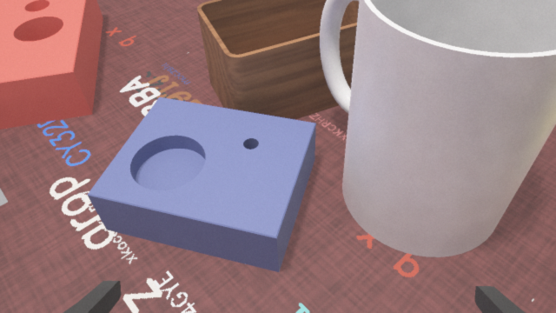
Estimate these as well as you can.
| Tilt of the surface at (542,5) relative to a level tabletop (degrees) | 89 |
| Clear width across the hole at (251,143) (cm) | 0.8 |
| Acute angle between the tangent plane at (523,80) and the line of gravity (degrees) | 0 |
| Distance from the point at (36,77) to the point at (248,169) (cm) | 14.2 |
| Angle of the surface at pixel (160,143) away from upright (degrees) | 0 |
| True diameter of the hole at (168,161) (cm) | 3.5 |
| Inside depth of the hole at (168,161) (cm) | 0.9 |
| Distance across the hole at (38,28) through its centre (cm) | 3.1 |
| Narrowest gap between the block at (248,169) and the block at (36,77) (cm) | 5.5 |
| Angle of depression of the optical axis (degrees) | 46 |
